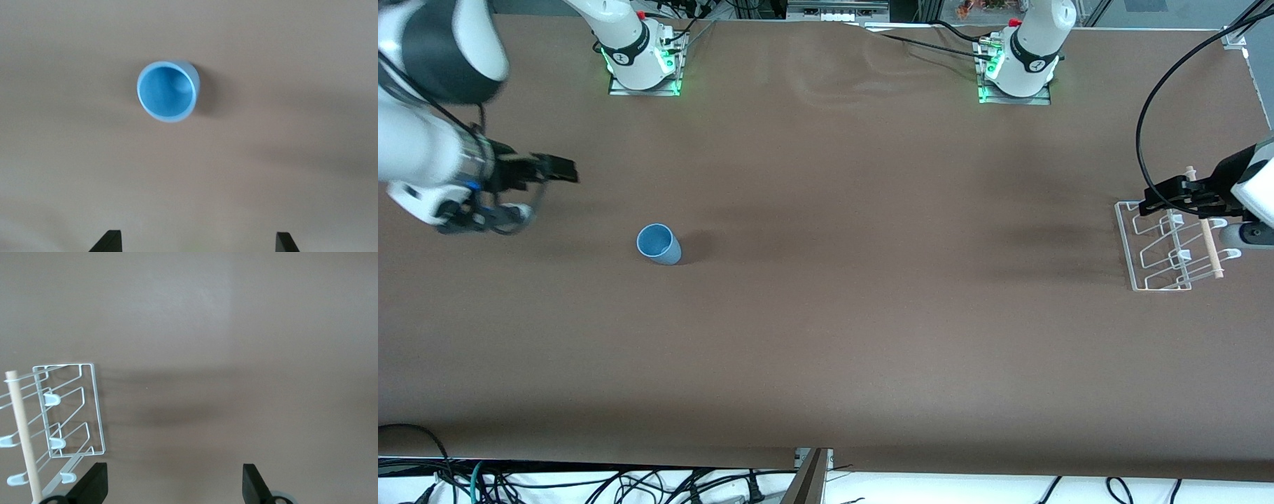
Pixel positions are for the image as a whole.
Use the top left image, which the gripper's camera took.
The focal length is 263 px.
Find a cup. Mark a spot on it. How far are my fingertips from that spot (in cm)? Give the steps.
Where the fingertips would meet: at (201, 237), depth ≈ 16.4 cm
Cup: at (167, 90), depth ≈ 43.0 cm
Ahead = object depth - fingertip depth = 43.0 - 16.4 = 26.6 cm
Right of the fingertips ≈ -7.3 cm
Down from the fingertips ≈ -14.4 cm
Total distance = √(ahead² + right² + down²) = √(26.6² + (-7.3)² + (-14.4)²) = 31.1 cm
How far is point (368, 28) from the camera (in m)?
0.38
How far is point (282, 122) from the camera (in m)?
0.46
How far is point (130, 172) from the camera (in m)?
0.53
